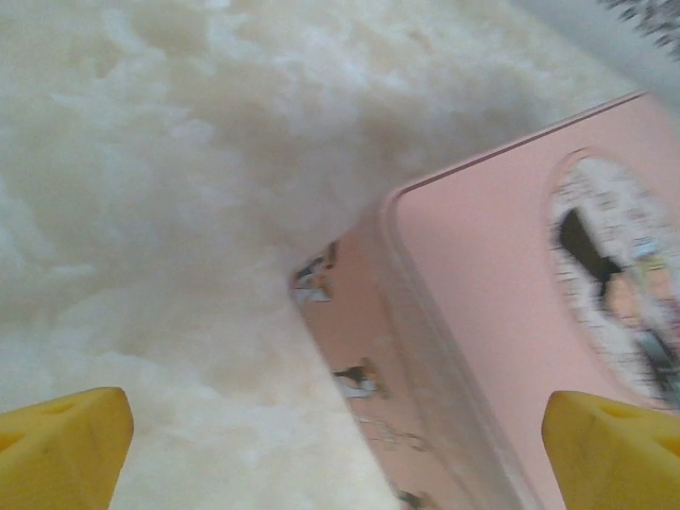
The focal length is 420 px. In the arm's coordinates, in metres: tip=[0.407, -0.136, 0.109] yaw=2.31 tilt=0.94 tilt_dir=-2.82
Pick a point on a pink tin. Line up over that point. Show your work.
Pink tin: at (511, 278)
Going straight down, the gripper lands at: (223, 414)
Offset right in the picture ≈ 0.075 m
Offset up in the picture ≈ 0.045 m
Picture right, in the arm's axes = (cos(yaw), sin(yaw)) = (cos(2.31), sin(2.31)) = (-0.674, 0.739)
Picture up, in the arm's axes = (-sin(yaw), cos(yaw)) = (-0.739, -0.674)
Move = offset right × picture right + offset up × picture up = 0.075 × (-0.674, 0.739) + 0.045 × (-0.739, -0.674) = (-0.084, 0.025) m
Goal = tip + move = (0.407, -0.136) + (-0.084, 0.025) = (0.323, -0.111) m
Distance to move = √((-0.084)² + 0.025²) = 0.088 m
Already lined up (within 0.02 m)? 0.088 ≥ 0.02, so no
